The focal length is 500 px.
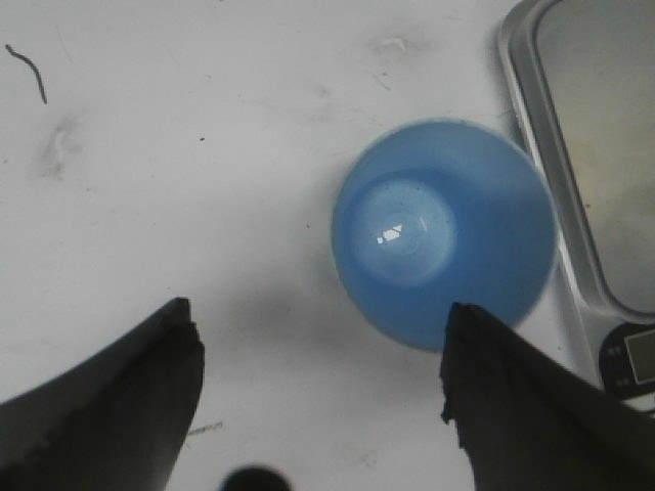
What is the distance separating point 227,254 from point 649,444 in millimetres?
202

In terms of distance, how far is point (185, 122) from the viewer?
0.812 ft

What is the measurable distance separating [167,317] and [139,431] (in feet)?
0.076

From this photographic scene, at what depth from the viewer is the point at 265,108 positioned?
24.9cm

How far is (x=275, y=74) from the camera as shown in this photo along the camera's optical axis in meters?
0.250

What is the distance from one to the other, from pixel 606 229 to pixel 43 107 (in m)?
0.264

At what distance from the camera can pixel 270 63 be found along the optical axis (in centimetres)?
25.0

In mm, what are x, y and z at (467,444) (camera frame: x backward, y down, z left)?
(-101, 44, -28)

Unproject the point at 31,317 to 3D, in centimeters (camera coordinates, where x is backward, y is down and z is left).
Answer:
(-24.0, 4.5, 14.1)

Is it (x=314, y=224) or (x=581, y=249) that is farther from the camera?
(x=314, y=224)

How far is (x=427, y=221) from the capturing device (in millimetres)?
247

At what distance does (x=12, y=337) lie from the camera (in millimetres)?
239

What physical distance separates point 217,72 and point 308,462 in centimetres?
19.4

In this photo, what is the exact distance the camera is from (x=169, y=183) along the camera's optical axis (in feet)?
0.805

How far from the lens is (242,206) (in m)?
0.246

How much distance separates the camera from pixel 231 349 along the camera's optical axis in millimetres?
242

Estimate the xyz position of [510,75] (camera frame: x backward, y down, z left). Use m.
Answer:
(-0.233, -0.068, -0.084)

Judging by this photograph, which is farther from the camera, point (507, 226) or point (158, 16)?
point (158, 16)

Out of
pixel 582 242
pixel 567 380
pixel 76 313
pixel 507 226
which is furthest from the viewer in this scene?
pixel 76 313

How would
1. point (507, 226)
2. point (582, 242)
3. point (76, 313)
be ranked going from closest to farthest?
1. point (507, 226)
2. point (582, 242)
3. point (76, 313)

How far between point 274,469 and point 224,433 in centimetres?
2.9

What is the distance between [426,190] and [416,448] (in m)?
0.123

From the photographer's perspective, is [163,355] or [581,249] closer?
[163,355]
